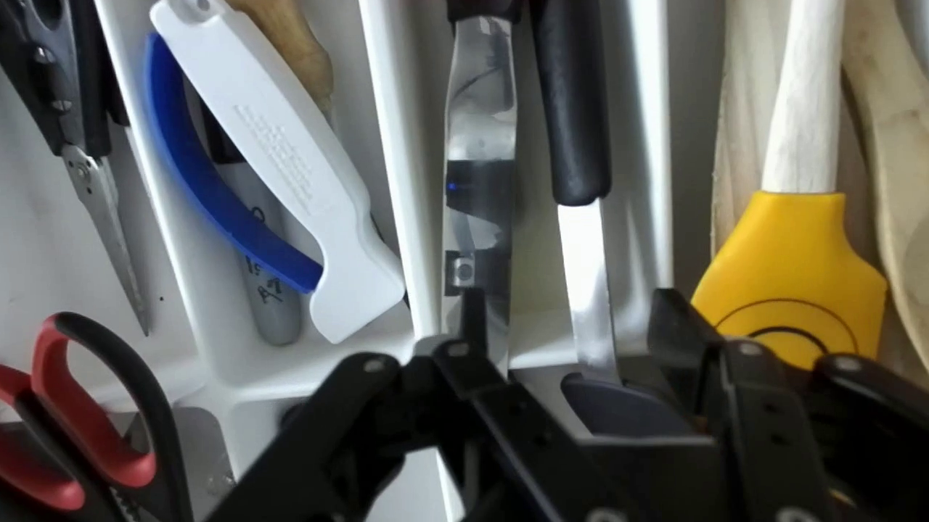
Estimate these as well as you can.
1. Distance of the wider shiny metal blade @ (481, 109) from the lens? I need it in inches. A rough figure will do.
About 8in.
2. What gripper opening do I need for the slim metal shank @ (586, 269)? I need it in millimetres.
About 15mm.
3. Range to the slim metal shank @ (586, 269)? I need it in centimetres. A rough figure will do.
About 20cm.
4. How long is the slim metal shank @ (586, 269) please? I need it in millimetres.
About 61mm.
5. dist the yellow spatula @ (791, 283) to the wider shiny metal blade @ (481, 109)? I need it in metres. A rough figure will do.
About 0.12m.
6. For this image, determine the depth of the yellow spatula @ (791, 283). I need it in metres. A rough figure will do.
About 0.17m.
